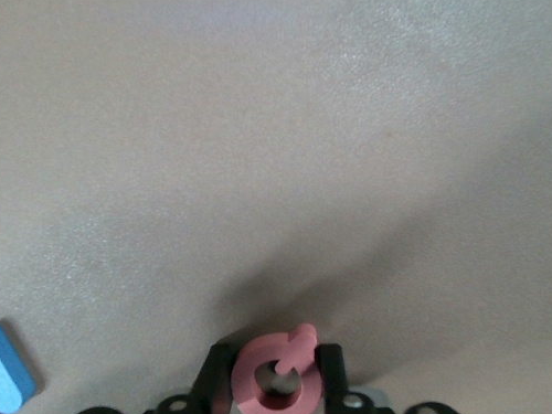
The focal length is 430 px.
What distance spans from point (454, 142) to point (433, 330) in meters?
0.067

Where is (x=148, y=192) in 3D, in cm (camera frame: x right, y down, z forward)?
(-4.4, -0.5, 15.2)

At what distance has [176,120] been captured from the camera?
0.148 meters

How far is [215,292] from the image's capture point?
0.508 ft

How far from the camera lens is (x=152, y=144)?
5.88 inches

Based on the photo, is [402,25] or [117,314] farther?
[117,314]

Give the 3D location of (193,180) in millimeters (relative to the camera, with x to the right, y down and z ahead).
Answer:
(-28, -9, 150)

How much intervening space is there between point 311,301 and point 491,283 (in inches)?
2.53

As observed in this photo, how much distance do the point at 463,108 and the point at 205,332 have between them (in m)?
0.120

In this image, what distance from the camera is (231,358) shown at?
155 mm

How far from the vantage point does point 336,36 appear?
0.459ft

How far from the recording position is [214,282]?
0.506ft

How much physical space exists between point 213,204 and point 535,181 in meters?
0.112

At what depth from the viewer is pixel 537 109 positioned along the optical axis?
0.451ft

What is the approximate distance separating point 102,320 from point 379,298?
0.332 feet

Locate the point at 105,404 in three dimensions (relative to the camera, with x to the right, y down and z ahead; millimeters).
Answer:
(-64, 75, 164)

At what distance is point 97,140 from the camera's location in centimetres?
15.1

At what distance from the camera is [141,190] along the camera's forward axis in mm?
152

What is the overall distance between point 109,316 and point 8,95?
8.4 cm
